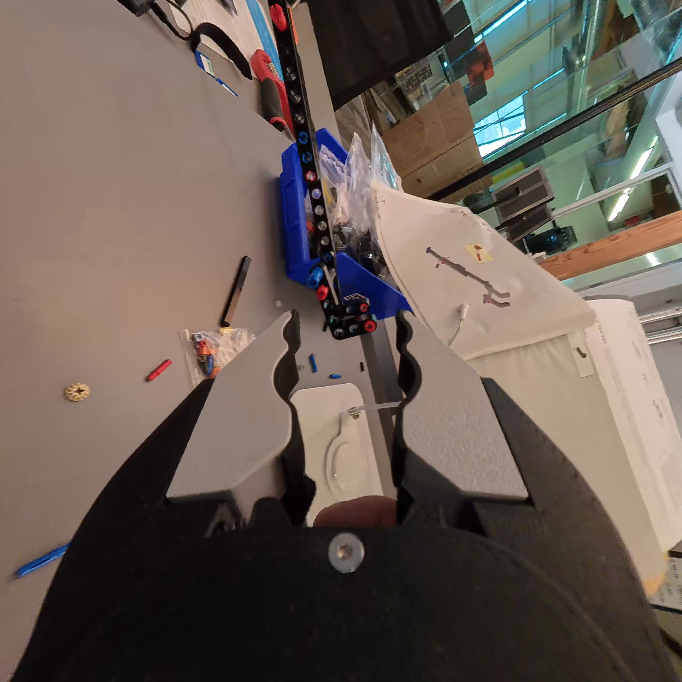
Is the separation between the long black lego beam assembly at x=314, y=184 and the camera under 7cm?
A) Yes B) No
B
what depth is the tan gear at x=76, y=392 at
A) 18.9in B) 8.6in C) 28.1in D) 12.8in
B
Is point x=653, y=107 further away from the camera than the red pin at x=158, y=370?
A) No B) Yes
B
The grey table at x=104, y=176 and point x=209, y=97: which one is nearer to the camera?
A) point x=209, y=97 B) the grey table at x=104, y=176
B
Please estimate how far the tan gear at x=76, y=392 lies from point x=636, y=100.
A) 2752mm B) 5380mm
B
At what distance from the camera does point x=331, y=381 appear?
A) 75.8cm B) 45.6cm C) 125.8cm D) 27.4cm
B
